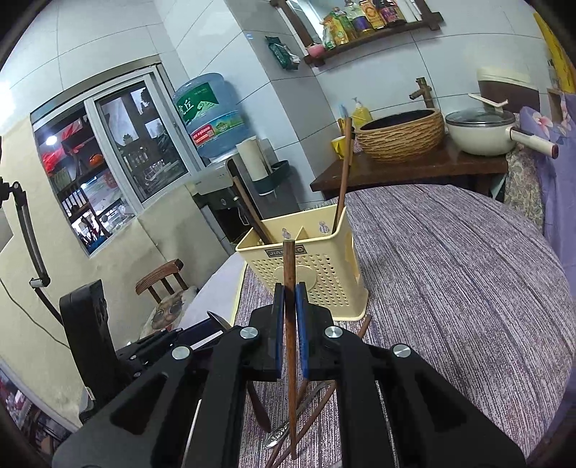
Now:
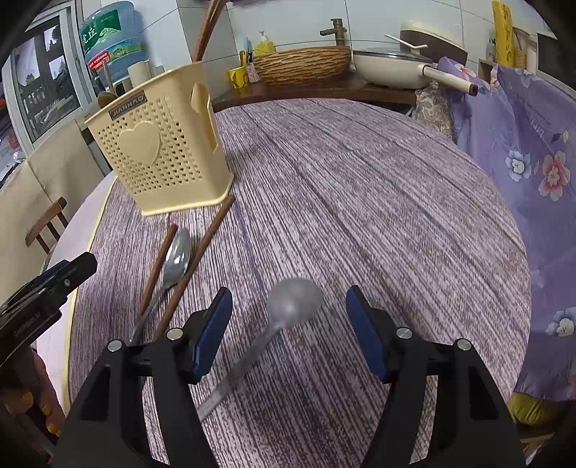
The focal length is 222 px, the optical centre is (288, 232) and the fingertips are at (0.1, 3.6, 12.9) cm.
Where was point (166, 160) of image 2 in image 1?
[319, 290]
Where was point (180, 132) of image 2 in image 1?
[335, 277]
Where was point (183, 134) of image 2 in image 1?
[338, 278]
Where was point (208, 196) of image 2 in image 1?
[350, 314]
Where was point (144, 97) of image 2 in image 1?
[304, 250]
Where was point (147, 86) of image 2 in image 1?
[307, 243]
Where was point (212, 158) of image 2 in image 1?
[356, 286]
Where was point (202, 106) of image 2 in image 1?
[349, 249]
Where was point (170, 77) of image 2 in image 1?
[329, 241]
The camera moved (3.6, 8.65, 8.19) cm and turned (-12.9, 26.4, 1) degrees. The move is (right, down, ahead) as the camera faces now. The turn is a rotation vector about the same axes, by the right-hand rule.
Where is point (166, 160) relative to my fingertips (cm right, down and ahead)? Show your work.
Same point in image 1: (319, 290)
Lens distortion: too large to triangulate
Depth ≈ 19.4 cm
Right of the camera ≈ -12.5 cm
Down from the camera ≈ -7.4 cm
From the fingertips = (right, down, depth) - fingertips = (-12.5, -7.4, 19.4) - (0.1, 3.6, 12.9) = (-12.6, -11.0, 6.5) cm
Between the fingers? no
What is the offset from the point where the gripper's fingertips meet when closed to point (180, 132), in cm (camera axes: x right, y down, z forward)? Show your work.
Same point in image 1: (335, 277)
Lens distortion: too large to triangulate
Depth ≈ 17.2 cm
Right of the camera ≈ -10.0 cm
Down from the camera ≈ -9.2 cm
From the fingertips = (right, down, depth) - fingertips = (-10.0, -9.2, 17.2) - (0.1, 3.6, 12.9) = (-10.1, -12.8, 4.3) cm
Between the fingers? no
